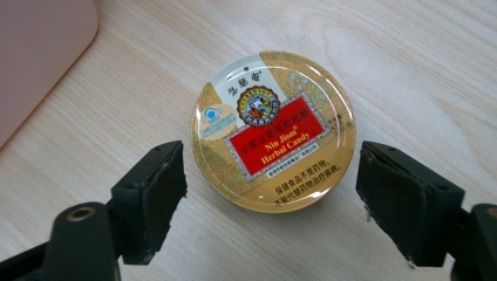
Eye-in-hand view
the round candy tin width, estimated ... 0.07 m.
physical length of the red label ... 0.04 m.
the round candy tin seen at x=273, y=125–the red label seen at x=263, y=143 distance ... 0.01 m.
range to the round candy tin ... 0.11 m.
